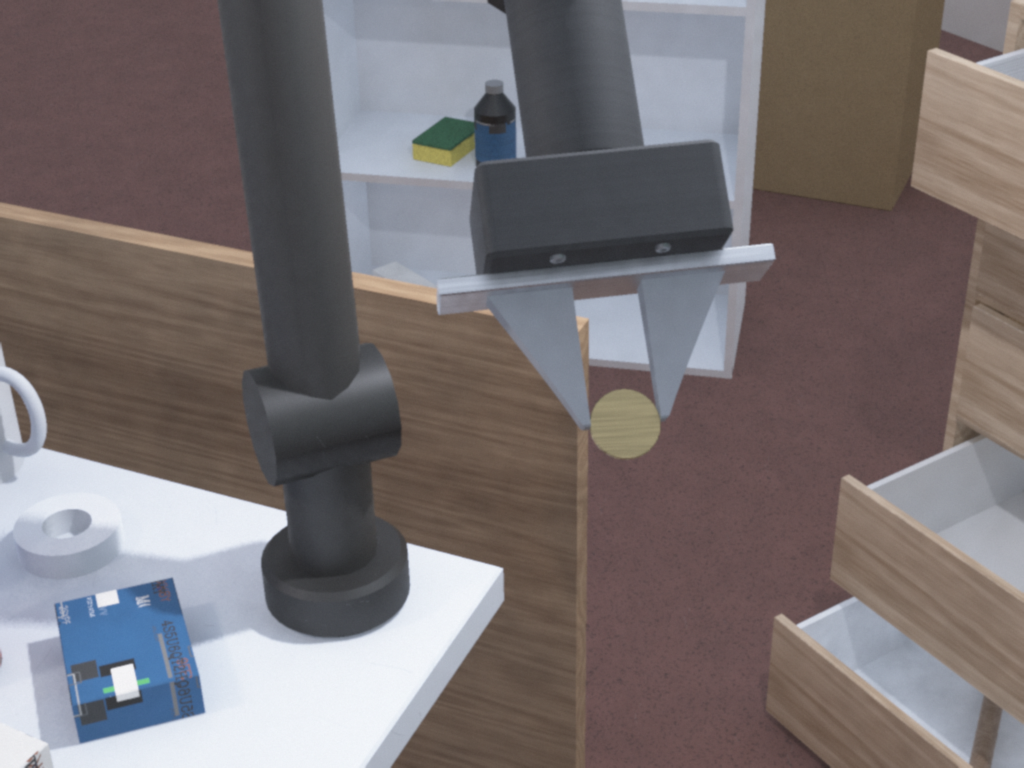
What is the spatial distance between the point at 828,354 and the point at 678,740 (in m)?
0.96

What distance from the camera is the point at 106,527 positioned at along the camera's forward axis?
103.5 centimetres

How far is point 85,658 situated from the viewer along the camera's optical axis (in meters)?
0.91

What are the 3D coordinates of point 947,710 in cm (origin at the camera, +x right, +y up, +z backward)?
(53.2, -39.9, -195.0)

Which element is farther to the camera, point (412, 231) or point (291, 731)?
point (412, 231)

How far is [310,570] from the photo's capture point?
96.3cm

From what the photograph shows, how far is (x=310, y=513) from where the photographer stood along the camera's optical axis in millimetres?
939

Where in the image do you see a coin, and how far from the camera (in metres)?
(625,424), 0.516 metres

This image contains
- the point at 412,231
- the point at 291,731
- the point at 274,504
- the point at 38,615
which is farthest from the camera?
the point at 412,231

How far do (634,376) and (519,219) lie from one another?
2.16m

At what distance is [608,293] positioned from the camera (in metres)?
0.53

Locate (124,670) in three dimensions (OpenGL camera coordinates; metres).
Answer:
(-0.219, -0.162, -0.902)

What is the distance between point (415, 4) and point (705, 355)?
767 mm

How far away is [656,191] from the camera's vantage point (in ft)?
1.66

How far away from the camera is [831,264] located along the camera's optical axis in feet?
9.77

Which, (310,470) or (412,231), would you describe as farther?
(412,231)

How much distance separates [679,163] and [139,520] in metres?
0.66

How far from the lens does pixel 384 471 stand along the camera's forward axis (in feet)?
3.84
